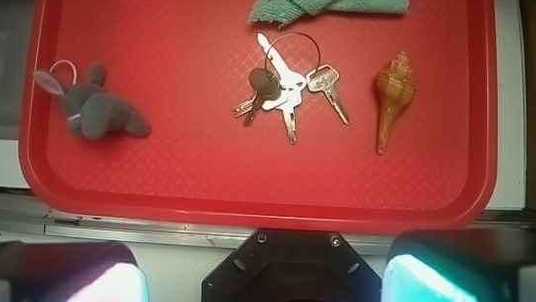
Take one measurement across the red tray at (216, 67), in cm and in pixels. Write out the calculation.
True size ≈ 40.9 cm
Edges: (27, 67), (495, 67)
Size in pixels = 495 - 27 = 468 px
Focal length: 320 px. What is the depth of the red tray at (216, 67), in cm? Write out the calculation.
Distance from the camera = focal length × true size / size in pixels = 320 × 40.9 / 468 = 28.0 cm
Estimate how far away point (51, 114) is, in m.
0.285
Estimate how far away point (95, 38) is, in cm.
28.8
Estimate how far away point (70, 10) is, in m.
0.291
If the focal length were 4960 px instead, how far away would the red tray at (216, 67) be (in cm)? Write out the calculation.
Distance from the camera = focal length × true size / size in pixels = 4960 × 40.9 / 468 = 433.5 cm
